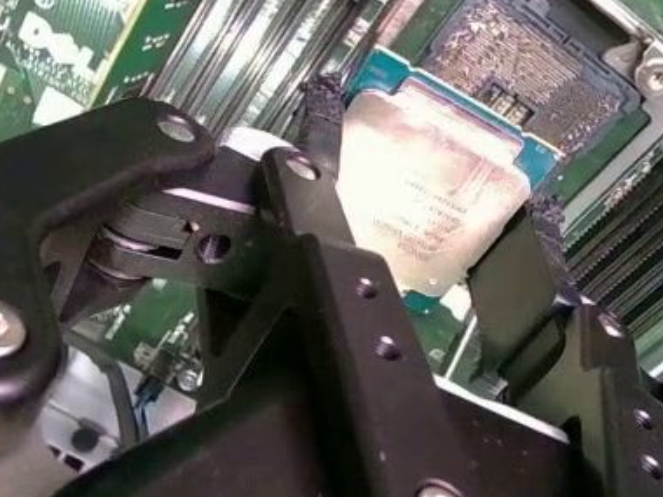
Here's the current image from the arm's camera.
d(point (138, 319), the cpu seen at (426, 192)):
12.5 cm
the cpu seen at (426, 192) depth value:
14.4 cm
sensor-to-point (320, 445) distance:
7.2 cm
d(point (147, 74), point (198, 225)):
8.2 cm
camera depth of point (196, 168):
10.4 cm
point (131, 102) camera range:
10.5 cm
